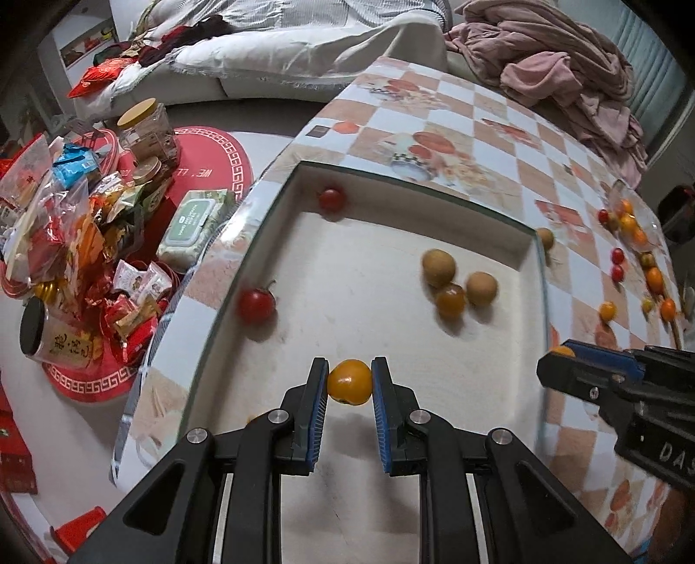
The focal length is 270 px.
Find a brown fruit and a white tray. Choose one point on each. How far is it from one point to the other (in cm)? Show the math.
Brown fruit: at (438, 263), depth ≈ 17.3 cm
White tray: at (351, 292), depth ≈ 18.5 cm
Difference in the image plane ≈ 6.2 cm
Depth difference = 18.5 - 17.3 = 1.2 cm
Distance = sqrt(difference in the image plane^2 + depth difference^2) = sqrt(6.2^2 + 1.2^2) = 6.3 cm
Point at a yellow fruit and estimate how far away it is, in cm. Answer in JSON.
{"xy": [351, 378], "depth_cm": 11.1}
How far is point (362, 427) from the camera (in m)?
0.149
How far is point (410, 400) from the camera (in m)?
0.093
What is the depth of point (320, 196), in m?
0.204
